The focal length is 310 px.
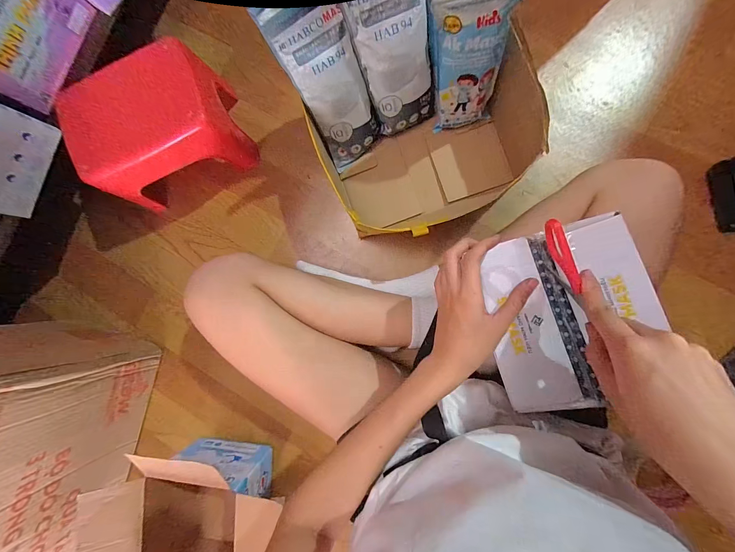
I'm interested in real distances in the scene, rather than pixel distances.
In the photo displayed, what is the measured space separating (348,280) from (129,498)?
493 mm

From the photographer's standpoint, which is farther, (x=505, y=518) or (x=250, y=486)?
(x=250, y=486)

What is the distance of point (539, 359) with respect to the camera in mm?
325

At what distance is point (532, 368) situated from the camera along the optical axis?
0.326 m

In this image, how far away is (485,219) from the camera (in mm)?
532

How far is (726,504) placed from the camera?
176 millimetres

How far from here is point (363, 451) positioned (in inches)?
12.91

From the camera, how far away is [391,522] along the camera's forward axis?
21.6 centimetres

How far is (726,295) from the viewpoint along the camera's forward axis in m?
0.486

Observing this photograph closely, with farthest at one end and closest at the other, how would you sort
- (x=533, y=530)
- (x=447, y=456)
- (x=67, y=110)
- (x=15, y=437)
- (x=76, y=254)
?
(x=76, y=254), (x=67, y=110), (x=15, y=437), (x=447, y=456), (x=533, y=530)

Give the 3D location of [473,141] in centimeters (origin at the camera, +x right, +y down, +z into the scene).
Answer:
(18.1, -23.0, 53.4)

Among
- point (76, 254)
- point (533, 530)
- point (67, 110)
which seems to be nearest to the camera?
point (533, 530)

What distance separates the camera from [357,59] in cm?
42.6

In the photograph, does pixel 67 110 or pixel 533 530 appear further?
pixel 67 110

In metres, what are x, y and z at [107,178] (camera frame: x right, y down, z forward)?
(-0.432, -0.161, 0.518)

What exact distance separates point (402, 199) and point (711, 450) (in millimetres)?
471

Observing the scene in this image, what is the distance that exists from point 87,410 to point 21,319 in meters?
0.256

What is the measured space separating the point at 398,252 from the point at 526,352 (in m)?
0.285

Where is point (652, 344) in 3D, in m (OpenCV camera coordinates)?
(0.188, 0.045, 0.206)

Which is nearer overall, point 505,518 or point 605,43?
point 505,518

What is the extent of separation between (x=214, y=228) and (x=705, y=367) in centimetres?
68.7

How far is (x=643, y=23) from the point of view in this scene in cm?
50.8

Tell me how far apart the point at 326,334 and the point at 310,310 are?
45 mm
